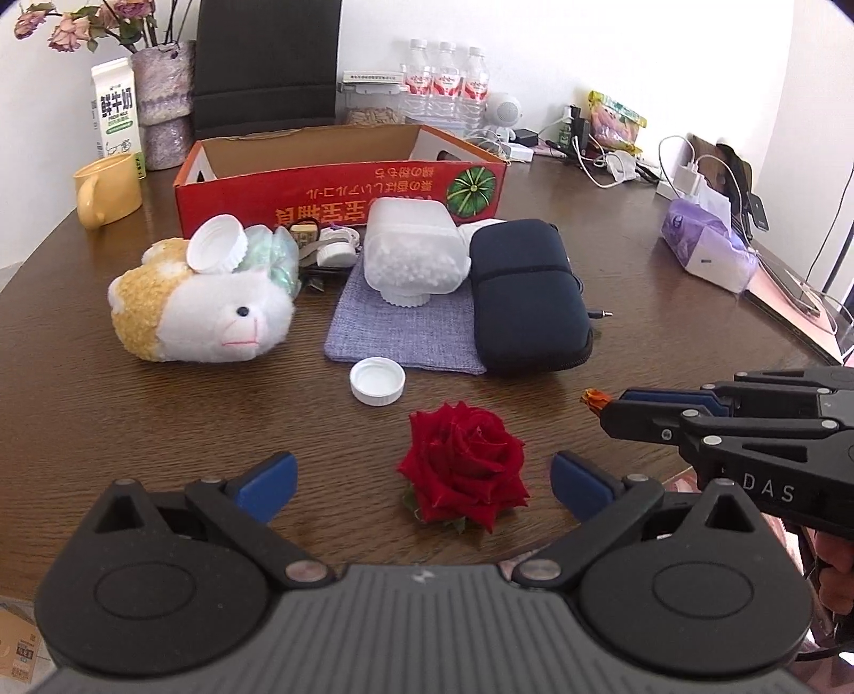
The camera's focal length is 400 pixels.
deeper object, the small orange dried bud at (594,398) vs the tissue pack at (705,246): The tissue pack
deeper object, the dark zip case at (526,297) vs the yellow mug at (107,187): The yellow mug
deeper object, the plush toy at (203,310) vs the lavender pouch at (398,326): The lavender pouch
